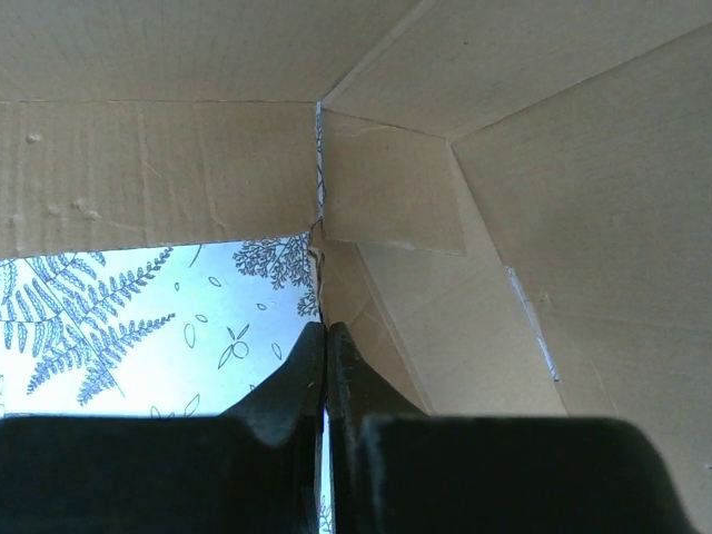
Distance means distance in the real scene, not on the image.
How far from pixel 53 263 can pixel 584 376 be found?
0.22 metres

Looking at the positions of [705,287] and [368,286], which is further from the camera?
[368,286]

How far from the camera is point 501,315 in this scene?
217mm

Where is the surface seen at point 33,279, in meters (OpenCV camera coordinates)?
(-0.122, 0.005, 0.174)

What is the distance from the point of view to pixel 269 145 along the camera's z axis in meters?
0.19

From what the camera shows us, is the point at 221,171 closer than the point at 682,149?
No

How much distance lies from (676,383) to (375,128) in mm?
142

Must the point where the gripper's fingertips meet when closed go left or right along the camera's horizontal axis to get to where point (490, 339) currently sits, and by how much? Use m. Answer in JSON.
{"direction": "right", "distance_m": 0.068}

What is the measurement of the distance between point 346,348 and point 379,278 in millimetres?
95

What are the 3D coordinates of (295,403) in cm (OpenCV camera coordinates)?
(-1.0, 2.3, 8.1)

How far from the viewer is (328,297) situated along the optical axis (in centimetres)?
20.1

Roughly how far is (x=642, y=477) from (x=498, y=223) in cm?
18.5

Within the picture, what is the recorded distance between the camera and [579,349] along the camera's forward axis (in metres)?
0.20

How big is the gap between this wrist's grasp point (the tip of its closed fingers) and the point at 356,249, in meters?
0.06

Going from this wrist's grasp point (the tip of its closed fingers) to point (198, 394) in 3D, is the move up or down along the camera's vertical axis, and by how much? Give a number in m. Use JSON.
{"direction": "down", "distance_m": 0.031}

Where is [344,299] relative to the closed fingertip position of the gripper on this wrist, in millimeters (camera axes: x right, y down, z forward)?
(4, -6, 54)

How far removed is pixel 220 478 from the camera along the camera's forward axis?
0.03 m

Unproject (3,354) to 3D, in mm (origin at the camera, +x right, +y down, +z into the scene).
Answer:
(-132, 33, 171)

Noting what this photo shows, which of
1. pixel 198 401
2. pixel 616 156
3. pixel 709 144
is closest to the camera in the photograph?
pixel 709 144

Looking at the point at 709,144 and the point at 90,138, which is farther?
the point at 90,138

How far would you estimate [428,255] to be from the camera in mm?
211

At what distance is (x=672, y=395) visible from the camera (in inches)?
6.49

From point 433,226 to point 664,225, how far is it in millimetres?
86

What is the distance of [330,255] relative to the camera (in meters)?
0.20

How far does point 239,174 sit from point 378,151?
2.29 inches

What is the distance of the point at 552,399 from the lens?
22.2 cm

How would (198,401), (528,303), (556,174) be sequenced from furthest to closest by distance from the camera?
(528,303) > (198,401) > (556,174)
